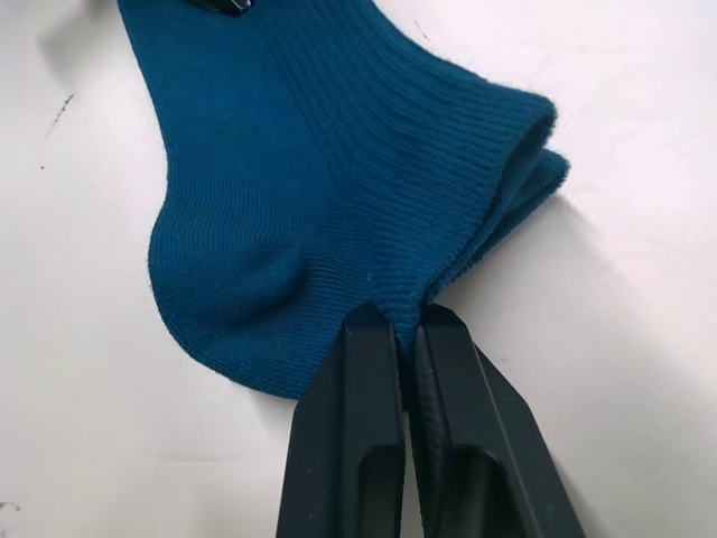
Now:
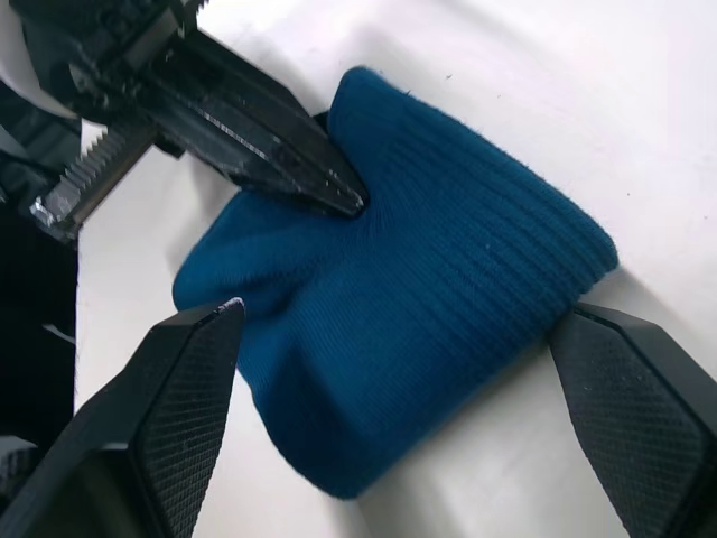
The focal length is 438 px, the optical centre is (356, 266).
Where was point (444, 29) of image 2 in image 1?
out of view
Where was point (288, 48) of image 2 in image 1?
out of view
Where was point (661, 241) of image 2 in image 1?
[455, 40]
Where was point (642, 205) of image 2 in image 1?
[447, 19]
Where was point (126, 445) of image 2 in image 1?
on the gripper
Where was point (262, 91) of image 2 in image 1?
out of view
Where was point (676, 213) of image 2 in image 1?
[466, 26]
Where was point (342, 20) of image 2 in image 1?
out of view
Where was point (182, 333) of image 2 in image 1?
on the gripper
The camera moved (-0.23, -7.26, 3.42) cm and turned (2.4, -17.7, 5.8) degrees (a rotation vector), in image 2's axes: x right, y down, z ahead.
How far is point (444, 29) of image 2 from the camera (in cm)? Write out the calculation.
Match in image 1: out of view, so can't triangulate
Depth by eye ~ 17.9 cm
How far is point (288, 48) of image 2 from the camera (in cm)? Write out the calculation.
Match in image 1: out of view, so can't triangulate
Depth by eye ~ 23.3 cm
